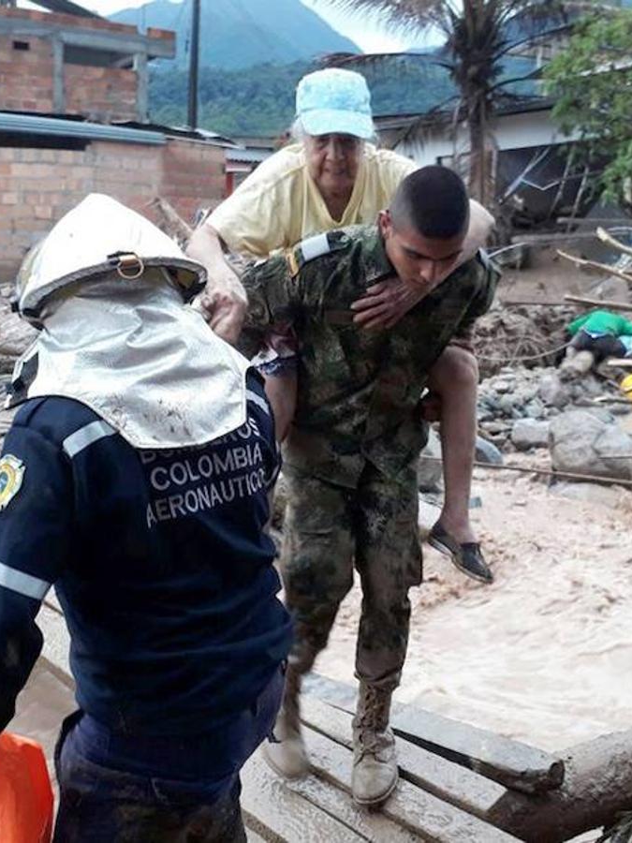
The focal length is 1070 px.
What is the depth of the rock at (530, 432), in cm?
979.7
